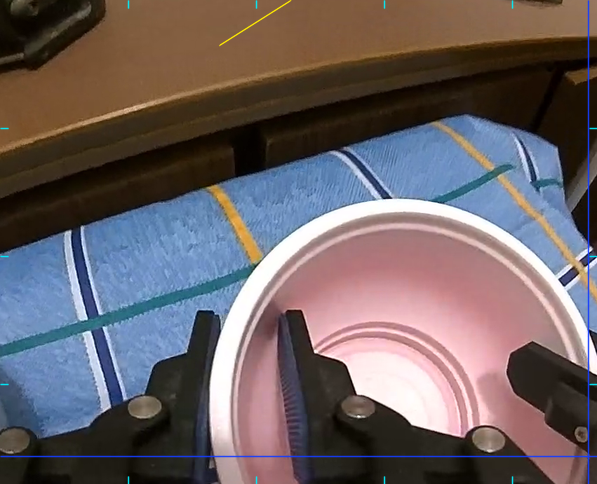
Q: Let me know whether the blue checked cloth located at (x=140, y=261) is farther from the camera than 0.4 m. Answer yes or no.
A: no
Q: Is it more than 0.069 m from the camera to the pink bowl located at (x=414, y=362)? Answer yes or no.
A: yes
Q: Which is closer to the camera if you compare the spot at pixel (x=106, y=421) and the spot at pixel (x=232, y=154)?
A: The spot at pixel (x=106, y=421) is closest.
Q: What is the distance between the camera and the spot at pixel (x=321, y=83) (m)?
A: 0.230 m.
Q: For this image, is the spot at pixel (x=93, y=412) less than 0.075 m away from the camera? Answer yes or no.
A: no
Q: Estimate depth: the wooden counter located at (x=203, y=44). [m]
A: It's roughly 0.230 m from the lens.
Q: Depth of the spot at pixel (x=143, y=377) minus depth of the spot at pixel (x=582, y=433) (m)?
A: By about 0.069 m.
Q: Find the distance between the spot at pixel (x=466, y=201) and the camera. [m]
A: Close to 0.230 m.
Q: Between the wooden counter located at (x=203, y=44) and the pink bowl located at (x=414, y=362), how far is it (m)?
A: It comes to 0.204 m.
